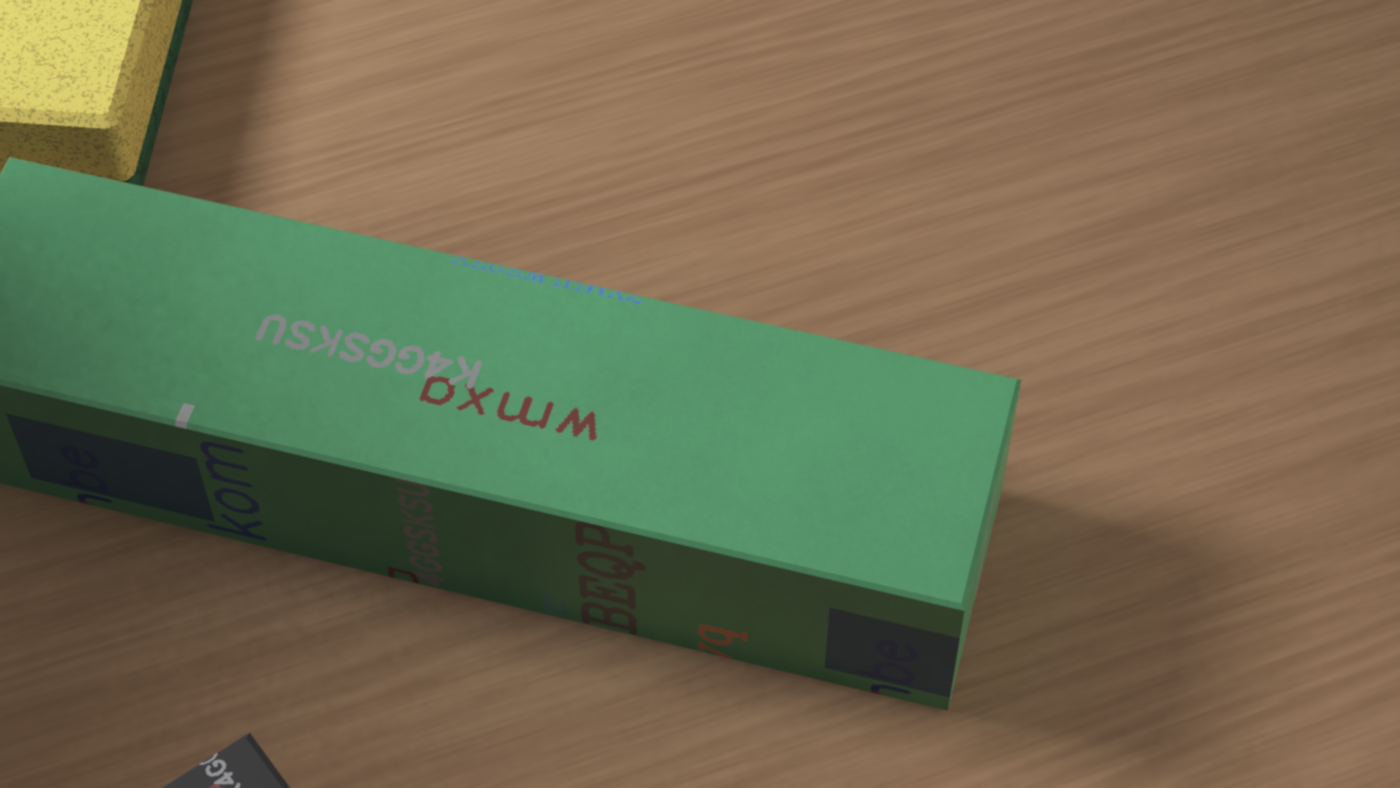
Query: Identify the one closer to the camera: the point at x=910, y=672 or the point at x=1390, y=178.
Result: point at x=910, y=672
Query: Not the pixel distance, the real one: how far is the point at x=45, y=270 from the box located at x=498, y=431 (cm)?
Result: 9.1
Query: Depth to the point at x=45, y=270, please. Use cm.
Result: 47.7
